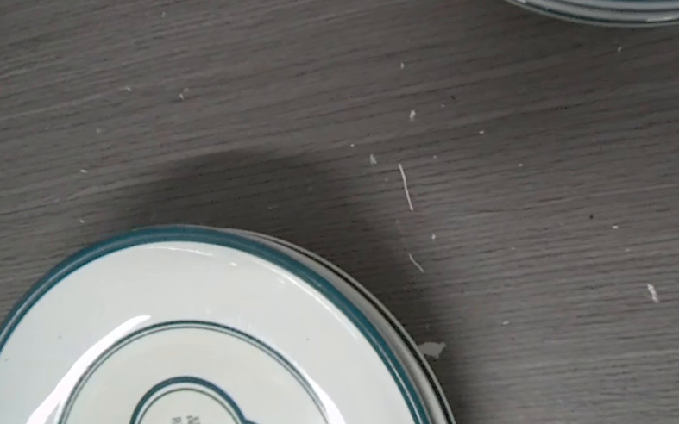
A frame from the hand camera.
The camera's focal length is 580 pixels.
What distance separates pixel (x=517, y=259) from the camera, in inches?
7.8 in
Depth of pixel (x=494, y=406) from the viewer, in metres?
0.204 m
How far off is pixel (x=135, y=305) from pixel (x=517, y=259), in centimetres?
12.9 cm
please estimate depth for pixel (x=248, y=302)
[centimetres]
19.1 cm
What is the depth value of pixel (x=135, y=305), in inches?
8.1 in
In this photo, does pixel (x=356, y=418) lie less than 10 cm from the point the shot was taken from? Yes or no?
no
